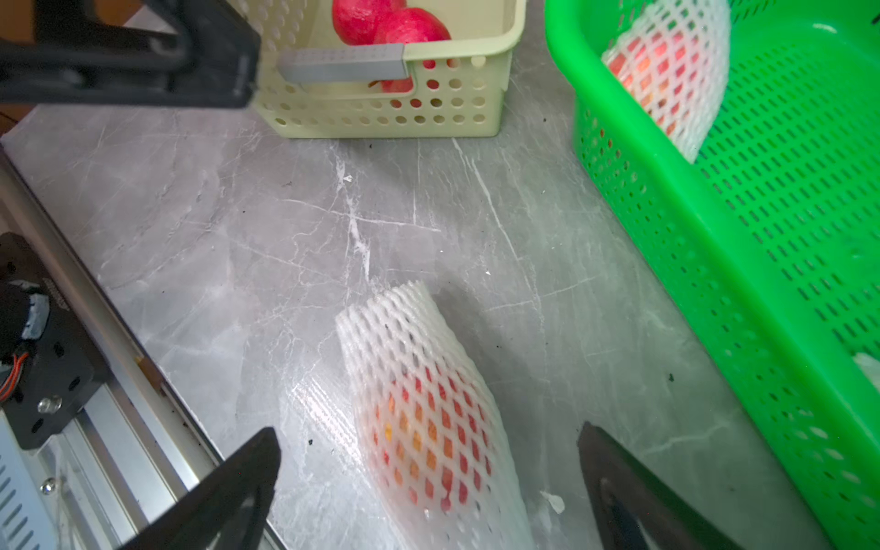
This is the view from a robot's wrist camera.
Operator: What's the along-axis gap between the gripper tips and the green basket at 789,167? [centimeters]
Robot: About 14.0 cm, forward only.
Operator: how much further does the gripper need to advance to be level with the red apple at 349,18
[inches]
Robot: About 9.1 in, forward only.
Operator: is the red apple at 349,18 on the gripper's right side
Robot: No
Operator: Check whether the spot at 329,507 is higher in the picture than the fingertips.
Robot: No.
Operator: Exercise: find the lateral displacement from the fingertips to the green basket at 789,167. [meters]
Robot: Around 0.225 m right.
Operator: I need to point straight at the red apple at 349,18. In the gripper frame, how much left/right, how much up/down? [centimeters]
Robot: Go 6.5 cm left and 14.3 cm up.
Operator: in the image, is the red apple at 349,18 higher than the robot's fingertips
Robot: Yes.
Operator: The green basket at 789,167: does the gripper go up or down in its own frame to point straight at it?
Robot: The gripper should go up.
